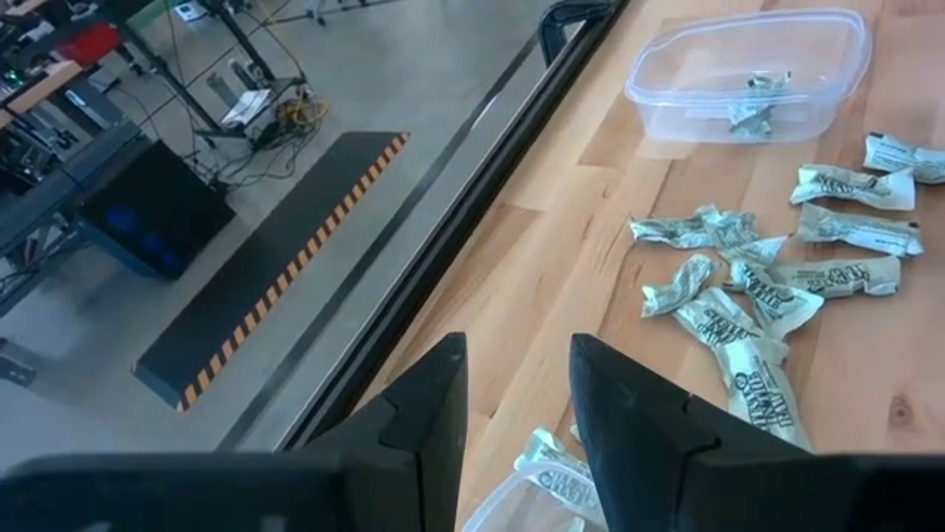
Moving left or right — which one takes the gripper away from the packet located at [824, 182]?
left
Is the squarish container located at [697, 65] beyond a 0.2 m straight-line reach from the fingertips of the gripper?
yep
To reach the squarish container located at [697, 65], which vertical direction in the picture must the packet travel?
up
